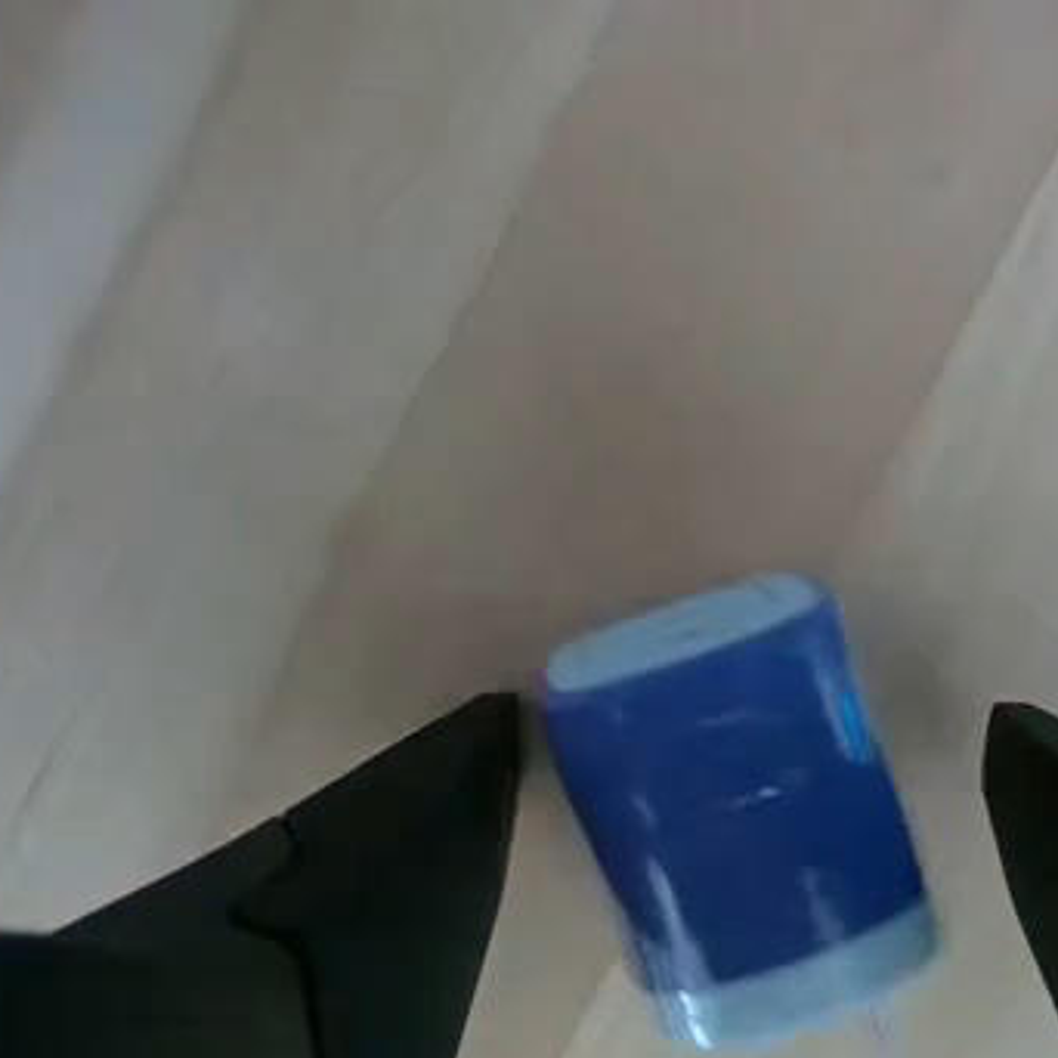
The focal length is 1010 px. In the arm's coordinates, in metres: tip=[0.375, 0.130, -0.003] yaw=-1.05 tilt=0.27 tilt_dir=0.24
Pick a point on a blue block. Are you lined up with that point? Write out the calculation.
Blue block: at (737, 808)
Going straight down, the gripper lands at: (748, 742)
Gap right in the picture ≈ -0.005 m
Gap up in the picture ≈ 0.002 m
Picture right, in the arm's axes = (cos(yaw), sin(yaw)) = (cos(-1.05), sin(-1.05)) = (0.498, -0.867)
Picture up, in the arm's axes = (-sin(yaw), cos(yaw)) = (0.867, 0.498)
Move = gap right * picture right + gap up * picture up = -0.005 * (0.498, -0.867) + 0.002 * (0.867, 0.498) = (-0.001, 0.005) m
Goal = tip + move = (0.375, 0.130) + (-0.001, 0.005) = (0.374, 0.135) m
Length of the move = sqrt((-0.001)^2 + 0.005^2) = 0.005 m
Lined up (within 0.02 m)? 0.005 < 0.02, so yes
